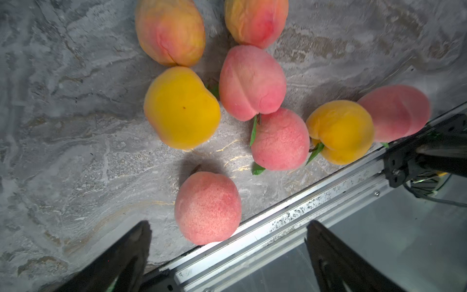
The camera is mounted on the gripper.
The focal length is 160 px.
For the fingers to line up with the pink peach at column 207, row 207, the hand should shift 2.4 centimetres left.
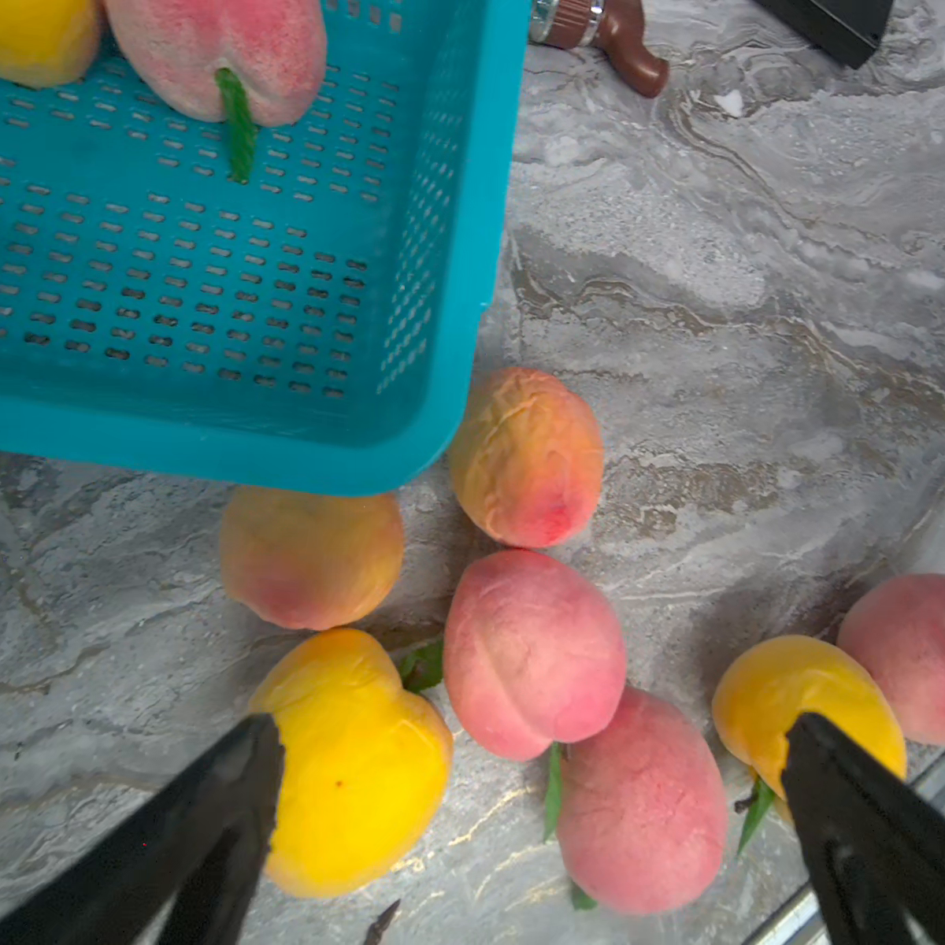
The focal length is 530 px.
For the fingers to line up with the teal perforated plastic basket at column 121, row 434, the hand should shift 11.0 centimetres left.
